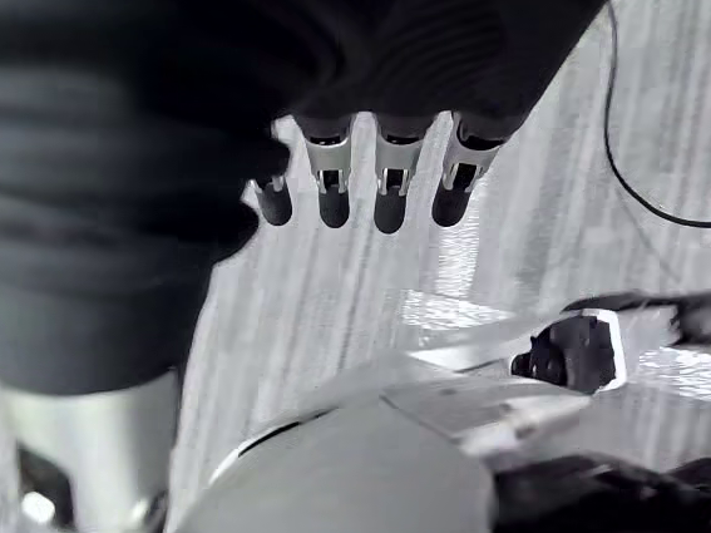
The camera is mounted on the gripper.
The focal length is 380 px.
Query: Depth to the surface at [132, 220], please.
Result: Estimated at 1.9in.
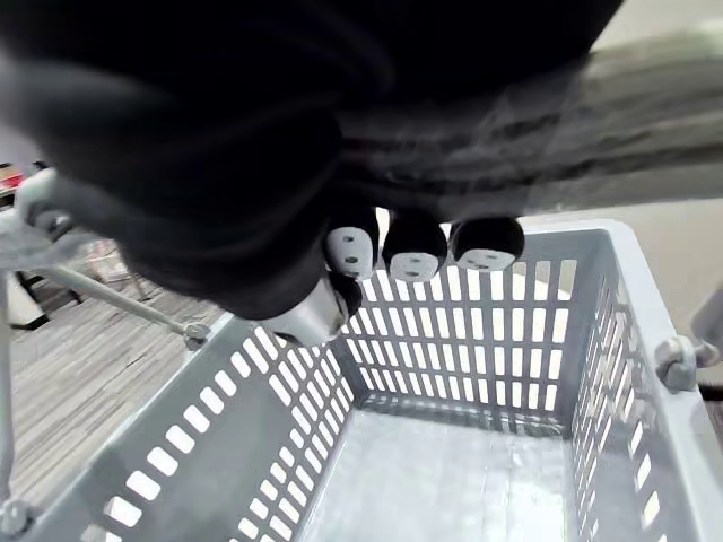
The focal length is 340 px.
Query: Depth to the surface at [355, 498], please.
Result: Estimated at 12.3in.
